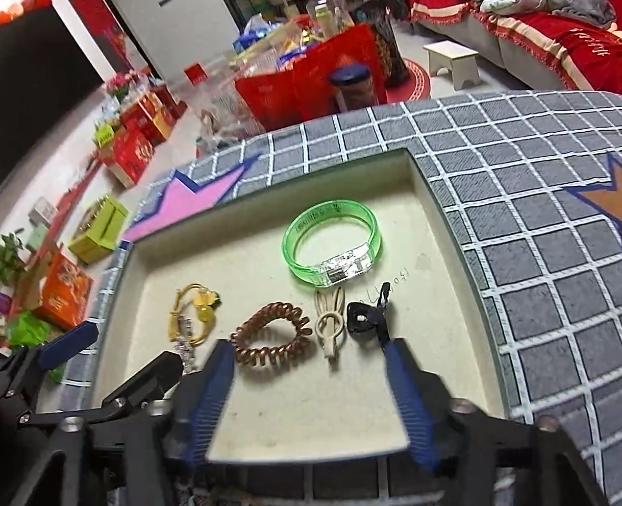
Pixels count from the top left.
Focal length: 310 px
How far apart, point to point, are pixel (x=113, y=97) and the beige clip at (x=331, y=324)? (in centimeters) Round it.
313
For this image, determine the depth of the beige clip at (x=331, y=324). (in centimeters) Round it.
20
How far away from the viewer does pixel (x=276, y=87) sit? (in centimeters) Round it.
61
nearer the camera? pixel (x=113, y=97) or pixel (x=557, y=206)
pixel (x=557, y=206)
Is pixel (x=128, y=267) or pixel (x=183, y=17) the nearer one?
pixel (x=128, y=267)
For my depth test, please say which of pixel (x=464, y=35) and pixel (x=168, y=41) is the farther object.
pixel (x=168, y=41)
